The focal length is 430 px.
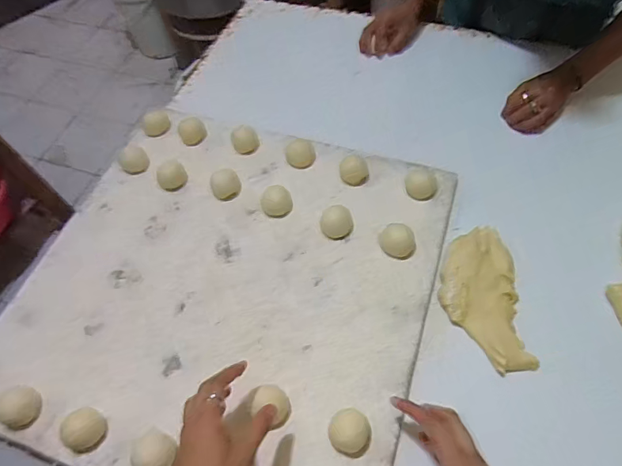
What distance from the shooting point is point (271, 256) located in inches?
25.95

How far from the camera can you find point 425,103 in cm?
84.5

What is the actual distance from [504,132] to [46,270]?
2.632 feet

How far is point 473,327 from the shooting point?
0.582 meters

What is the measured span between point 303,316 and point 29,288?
42.7 centimetres

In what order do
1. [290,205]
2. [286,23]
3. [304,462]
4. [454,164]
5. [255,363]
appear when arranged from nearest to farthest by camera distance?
[304,462] → [255,363] → [290,205] → [454,164] → [286,23]

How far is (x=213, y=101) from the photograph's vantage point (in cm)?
86.0

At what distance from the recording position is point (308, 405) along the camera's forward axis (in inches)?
21.02

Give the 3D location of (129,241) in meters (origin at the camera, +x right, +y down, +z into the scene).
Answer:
(-0.288, 0.014, 0.685)

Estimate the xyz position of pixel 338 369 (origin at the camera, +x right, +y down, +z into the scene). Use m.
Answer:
(0.035, 0.177, 0.561)

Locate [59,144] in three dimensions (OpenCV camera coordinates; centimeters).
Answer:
(-127.5, -44.8, 219.3)

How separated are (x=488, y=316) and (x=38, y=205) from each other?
164.6 centimetres

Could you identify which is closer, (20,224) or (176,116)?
(176,116)

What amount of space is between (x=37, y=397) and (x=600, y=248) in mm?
811

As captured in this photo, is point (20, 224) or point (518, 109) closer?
point (518, 109)

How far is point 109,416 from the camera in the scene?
0.547 metres

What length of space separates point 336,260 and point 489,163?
0.341 metres

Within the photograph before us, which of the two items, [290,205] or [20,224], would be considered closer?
[290,205]

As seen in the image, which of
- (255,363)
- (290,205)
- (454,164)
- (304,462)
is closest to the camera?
(304,462)

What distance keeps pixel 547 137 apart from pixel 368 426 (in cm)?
57.4

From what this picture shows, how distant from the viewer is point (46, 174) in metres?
2.053

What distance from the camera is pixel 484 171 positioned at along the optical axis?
0.763 m

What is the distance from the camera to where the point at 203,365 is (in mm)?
573
